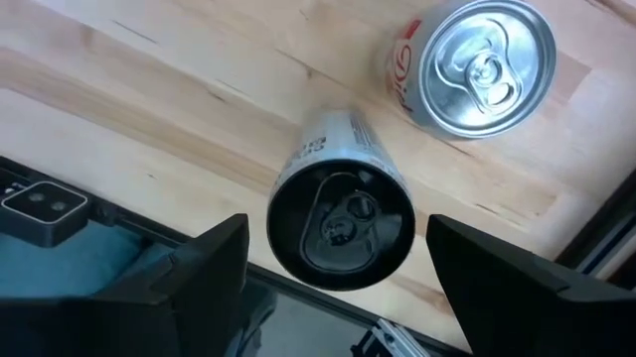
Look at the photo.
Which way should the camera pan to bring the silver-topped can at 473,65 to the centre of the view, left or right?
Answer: right
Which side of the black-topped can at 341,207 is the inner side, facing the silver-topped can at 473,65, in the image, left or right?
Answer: right
